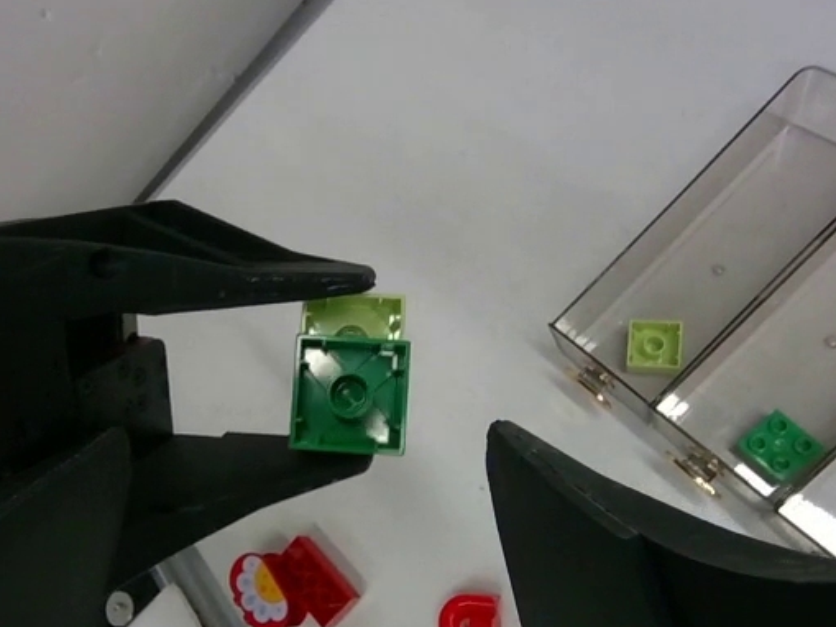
Question: Using a depth slice that isolates whichever of the green cube located at (350, 381) and the green brick located at (777, 447) is nearer, would the slice exclude the green brick located at (777, 447)?
[a] yes
[b] no
Answer: a

Question: The gripper is over the green cube located at (350, 381) and must go to the green brick located at (777, 447). Which way across the image should it move, left or right?
[a] left
[b] right
Answer: b

Question: Suppose a calibration error shifted a marker from the green cube located at (350, 381) to the green brick located at (777, 447). In which direction is the shift, right or left?
[a] right
[b] left
Answer: a

Question: If the lens is focused on the green brick located at (777, 447), should I tell the photographer to turn the focus nearer or farther to sharpen the green cube located at (350, 381)?
[a] farther
[b] nearer
Answer: b

